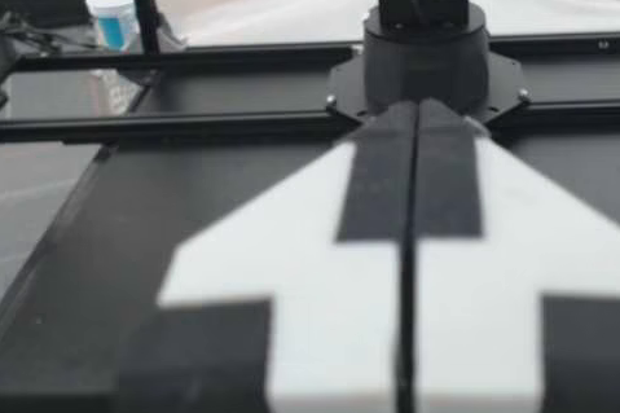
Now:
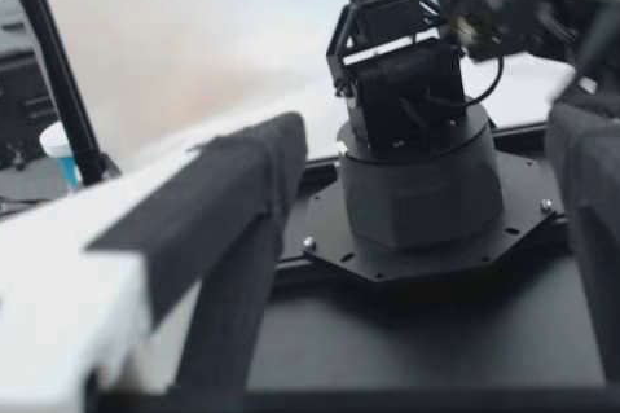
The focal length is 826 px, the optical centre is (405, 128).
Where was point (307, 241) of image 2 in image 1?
[330, 98]
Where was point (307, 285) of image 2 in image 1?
[324, 133]
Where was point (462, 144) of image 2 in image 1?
[462, 35]
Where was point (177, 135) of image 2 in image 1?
[220, 7]
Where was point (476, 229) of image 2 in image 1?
[464, 105]
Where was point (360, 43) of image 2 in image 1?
out of view
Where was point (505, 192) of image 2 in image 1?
[490, 81]
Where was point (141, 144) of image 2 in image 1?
[189, 11]
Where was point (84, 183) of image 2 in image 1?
[140, 36]
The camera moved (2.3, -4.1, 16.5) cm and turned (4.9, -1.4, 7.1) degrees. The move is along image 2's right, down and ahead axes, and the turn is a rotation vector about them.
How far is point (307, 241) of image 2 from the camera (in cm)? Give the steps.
Same point in image 1: (330, 98)
Lens distortion: small
Without the rotation = (330, 98) rotated by (-4.9, 1.4, -7.1) degrees = (351, 177)
Parallax in y = 177 − 241 = -64 px
Pixels from centre = 177 − 128 = 49 px
Depth = (focal length × move down − pixels from centre × move ahead) ÷ parallax = (826 × (-4.1) − 49 × 16.5) ÷ (-64) = (-3386.6 − 808.5) ÷ (-64) = -4195.1 ÷ (-64) = 65.5 cm
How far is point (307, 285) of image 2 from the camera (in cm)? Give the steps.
Same point in image 1: (324, 133)
Lens distortion: small
Without the rotation = (324, 133) rotated by (-4.9, 1.4, -7.1) degrees = (350, 212)
Parallax in y = 212 − 285 = -73 px
Pixels from centre = 212 − 128 = 84 px
Depth = (focal length × move down − pixels from centre × move ahead) ÷ parallax = (826 × (-4.1) − 84 × 16.5) ÷ (-73) = (-3386.6 − 1386) ÷ (-73) = -4772.6 ÷ (-73) = 65.4 cm
